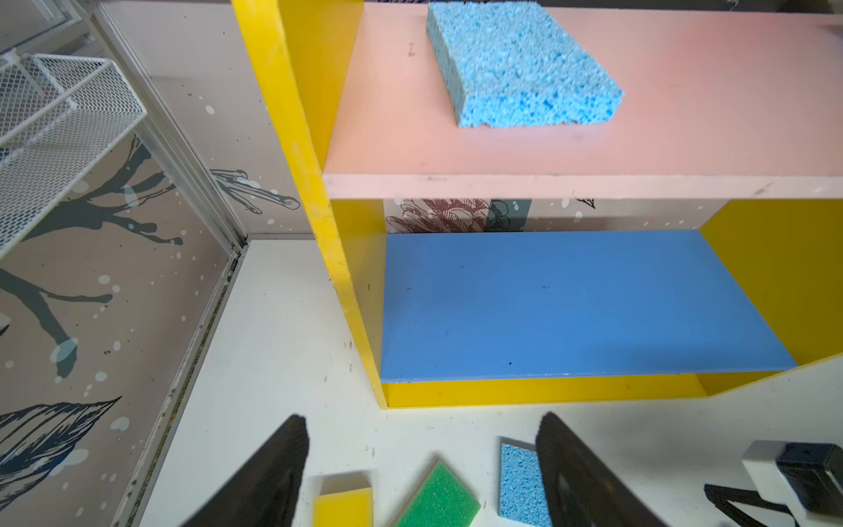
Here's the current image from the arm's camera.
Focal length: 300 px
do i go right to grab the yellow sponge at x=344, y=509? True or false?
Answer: false
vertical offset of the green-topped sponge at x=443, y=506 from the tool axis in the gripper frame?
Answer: down: 33.4 cm
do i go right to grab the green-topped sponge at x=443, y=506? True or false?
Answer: true
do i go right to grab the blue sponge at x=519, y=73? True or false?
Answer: true
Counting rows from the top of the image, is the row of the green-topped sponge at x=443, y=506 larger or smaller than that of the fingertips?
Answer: larger
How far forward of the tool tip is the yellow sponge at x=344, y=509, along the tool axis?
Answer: approx. 13.0 cm
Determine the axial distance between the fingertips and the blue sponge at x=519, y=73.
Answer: approx. 10.0 cm
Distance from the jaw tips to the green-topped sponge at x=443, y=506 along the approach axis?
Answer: approx. 13.7 cm
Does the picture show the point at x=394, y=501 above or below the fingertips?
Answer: below
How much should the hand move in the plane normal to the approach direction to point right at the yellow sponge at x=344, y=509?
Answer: left: 8.8 cm and down: 32.4 cm
